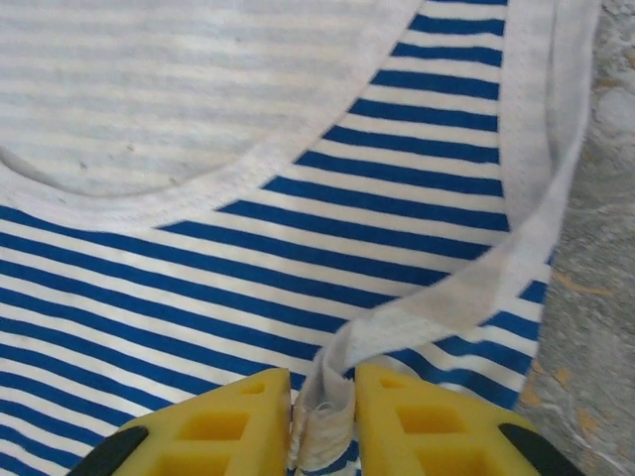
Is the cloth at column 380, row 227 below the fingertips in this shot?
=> no
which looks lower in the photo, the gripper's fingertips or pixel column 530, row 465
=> pixel column 530, row 465
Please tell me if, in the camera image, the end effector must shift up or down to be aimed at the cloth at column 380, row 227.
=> up
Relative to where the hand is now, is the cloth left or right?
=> right
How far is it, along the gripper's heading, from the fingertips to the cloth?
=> approx. 30 millimetres
